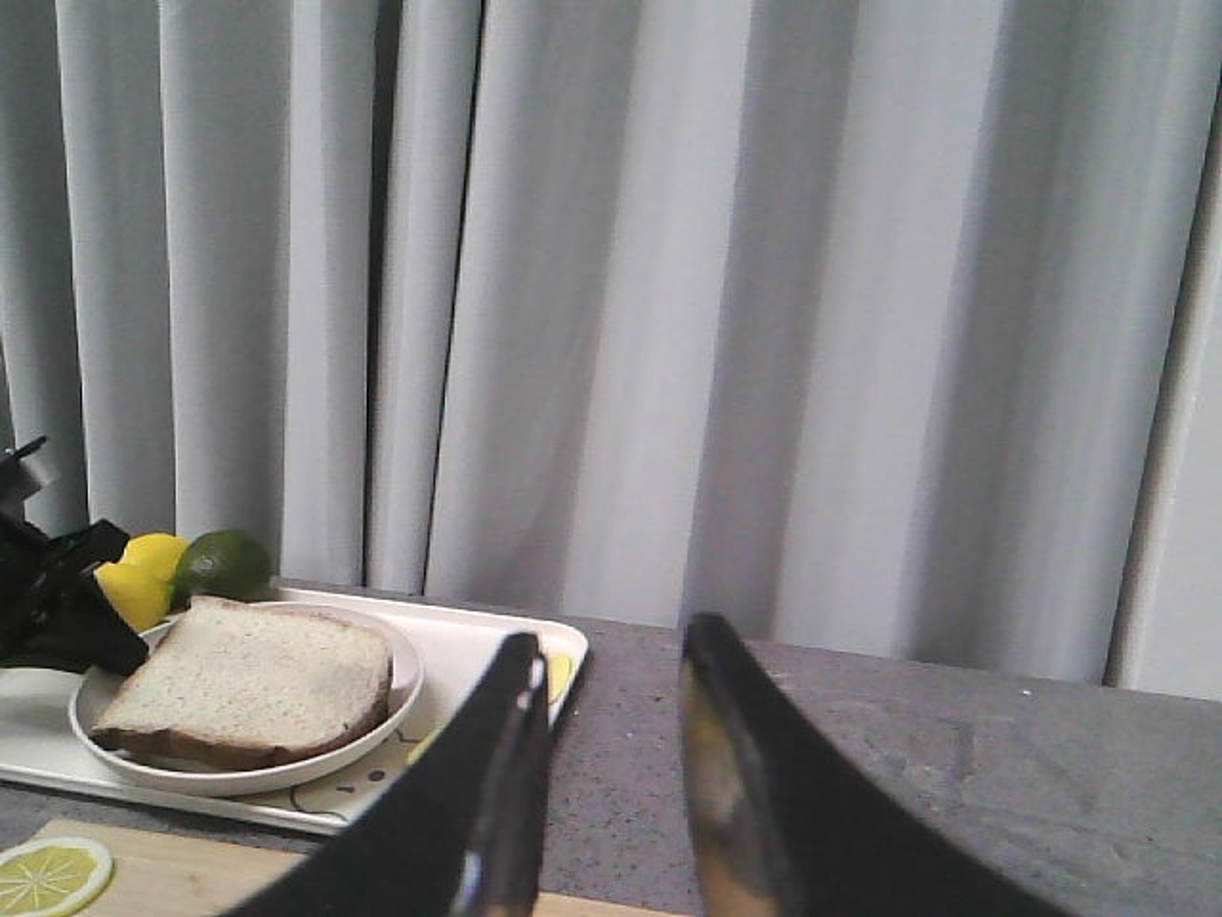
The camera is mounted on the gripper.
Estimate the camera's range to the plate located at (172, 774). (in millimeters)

491 millimeters

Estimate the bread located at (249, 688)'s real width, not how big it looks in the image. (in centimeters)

14.4 centimeters

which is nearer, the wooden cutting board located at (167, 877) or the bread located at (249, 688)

the wooden cutting board

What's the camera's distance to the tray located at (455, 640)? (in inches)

27.8 inches

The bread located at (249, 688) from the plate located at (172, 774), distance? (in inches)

2.3 inches

